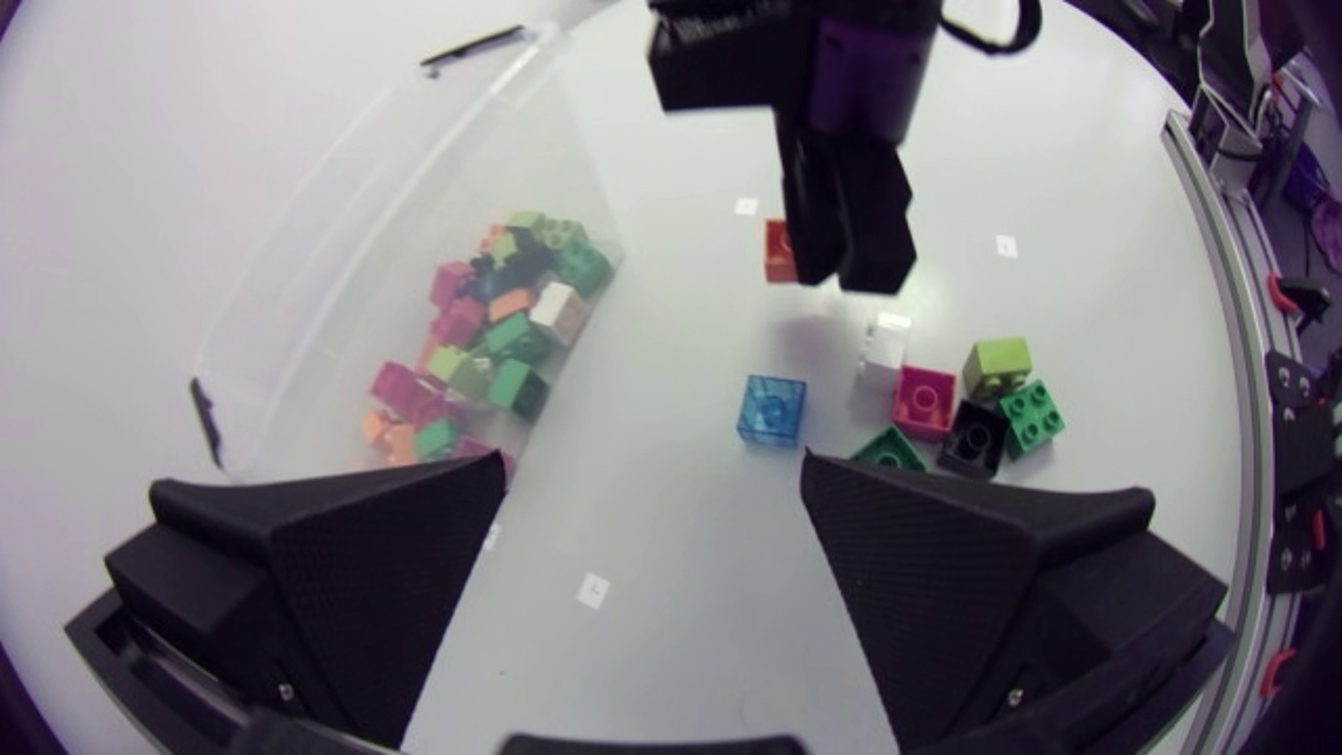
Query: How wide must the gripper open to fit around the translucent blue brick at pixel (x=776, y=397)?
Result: 3cm
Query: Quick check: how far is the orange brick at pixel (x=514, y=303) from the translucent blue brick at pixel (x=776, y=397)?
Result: 15cm
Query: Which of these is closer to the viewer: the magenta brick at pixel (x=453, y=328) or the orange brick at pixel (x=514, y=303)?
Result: the magenta brick
